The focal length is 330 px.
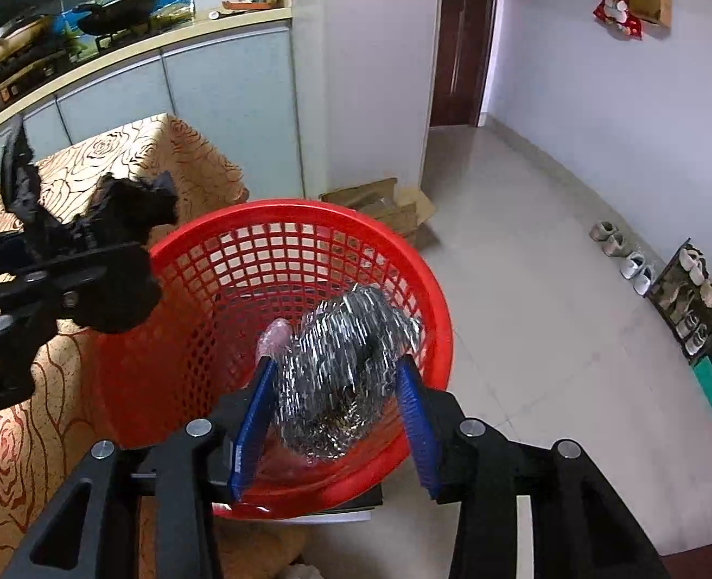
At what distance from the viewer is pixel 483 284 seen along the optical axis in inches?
42.74

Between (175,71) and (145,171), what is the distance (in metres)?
0.71

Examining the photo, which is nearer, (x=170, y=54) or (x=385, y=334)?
(x=385, y=334)

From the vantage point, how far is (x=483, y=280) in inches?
43.19

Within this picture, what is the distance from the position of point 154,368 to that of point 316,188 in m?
0.93

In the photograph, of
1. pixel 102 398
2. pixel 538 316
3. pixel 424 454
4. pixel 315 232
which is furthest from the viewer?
pixel 538 316

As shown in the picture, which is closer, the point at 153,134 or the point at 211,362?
the point at 211,362

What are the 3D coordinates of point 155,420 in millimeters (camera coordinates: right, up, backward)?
(-124, -83, -171)

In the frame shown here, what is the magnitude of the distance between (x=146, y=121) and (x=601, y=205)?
1883 millimetres

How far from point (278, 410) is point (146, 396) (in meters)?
0.12

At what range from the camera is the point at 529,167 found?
1.64m

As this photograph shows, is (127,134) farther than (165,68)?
No

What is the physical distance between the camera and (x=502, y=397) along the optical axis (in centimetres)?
83.1

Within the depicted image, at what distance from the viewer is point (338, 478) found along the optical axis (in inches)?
4.87

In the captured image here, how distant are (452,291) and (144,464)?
41.86 inches

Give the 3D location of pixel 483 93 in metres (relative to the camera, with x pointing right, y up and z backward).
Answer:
(0.850, 1.264, -1.789)

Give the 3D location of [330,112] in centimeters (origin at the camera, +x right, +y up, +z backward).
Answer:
(-5.9, 44.6, -75.8)

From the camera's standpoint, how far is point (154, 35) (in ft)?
2.04

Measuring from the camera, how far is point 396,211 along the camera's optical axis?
92.5cm

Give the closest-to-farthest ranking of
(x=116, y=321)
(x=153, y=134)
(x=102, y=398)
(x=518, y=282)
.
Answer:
(x=116, y=321)
(x=102, y=398)
(x=153, y=134)
(x=518, y=282)

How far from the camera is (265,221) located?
0.24 meters

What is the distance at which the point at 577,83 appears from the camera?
1.19m

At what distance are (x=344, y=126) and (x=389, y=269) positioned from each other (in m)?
0.71
